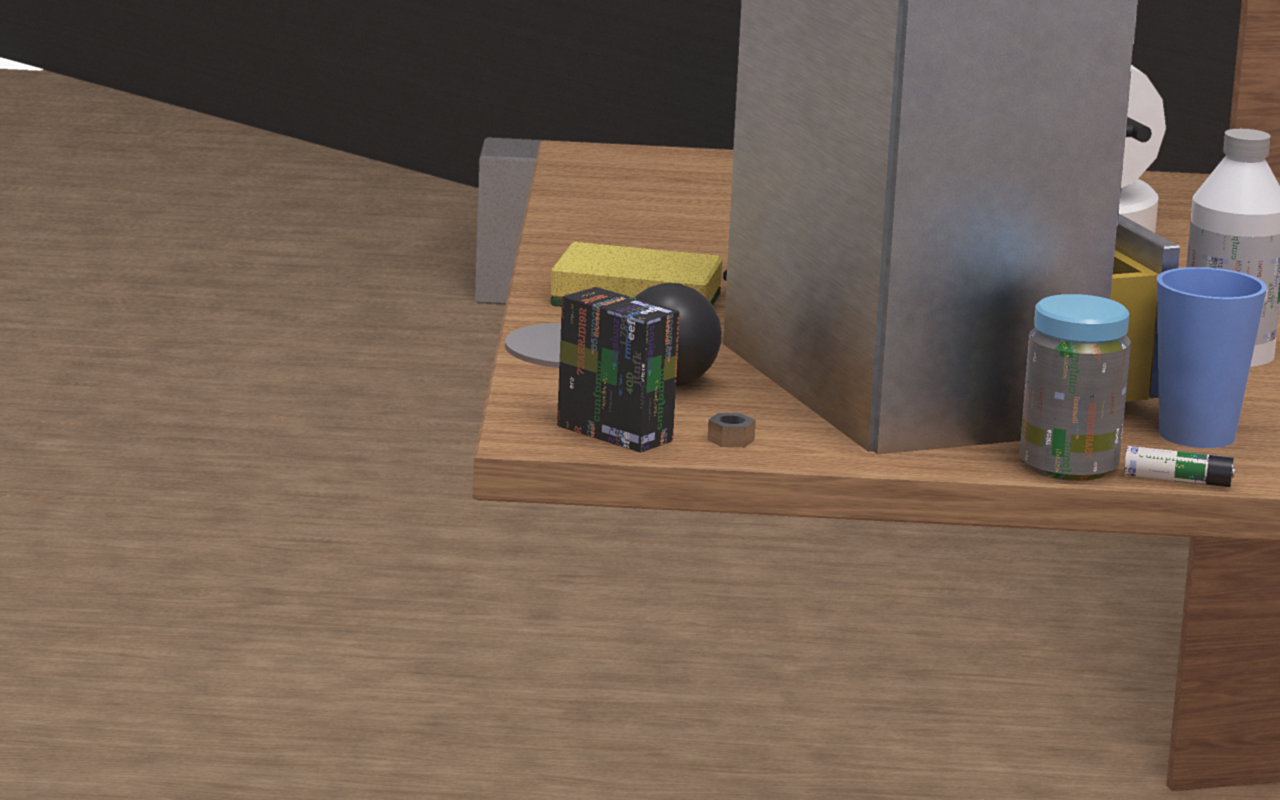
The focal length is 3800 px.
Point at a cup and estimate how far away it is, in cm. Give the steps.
Position in the image: (1205, 352)
Endpoints: (1212, 268), (1212, 447)
Apparent size = 447 - 268 = 179 px
True size ≈ 11.5 cm
Distance = focal length * true size / apparent size = 3800 * 11.5 / 179 = 244.1 cm
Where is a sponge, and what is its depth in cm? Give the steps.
Position in the image: (632, 270)
Endpoints: (552, 274), (721, 274)
Apparent size = 721 - 552 = 169 px
True size ≈ 11.6 cm
Distance = focal length * true size / apparent size = 3800 * 11.6 / 169 = 260.8 cm
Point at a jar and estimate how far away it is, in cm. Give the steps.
Position in the image: (1075, 387)
Endpoints: (1067, 479), (1083, 295)
Apparent size = sqrt((1083 - 1067)^2 + (479 - 295)^2) = 185 px
True size ≈ 11.2 cm
Distance = focal length * true size / apparent size = 3800 * 11.2 / 185 = 230.1 cm
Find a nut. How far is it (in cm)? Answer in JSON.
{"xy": [731, 430], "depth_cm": 234.4}
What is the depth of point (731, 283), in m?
2.527
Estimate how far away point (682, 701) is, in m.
4.355
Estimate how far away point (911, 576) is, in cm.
477.0
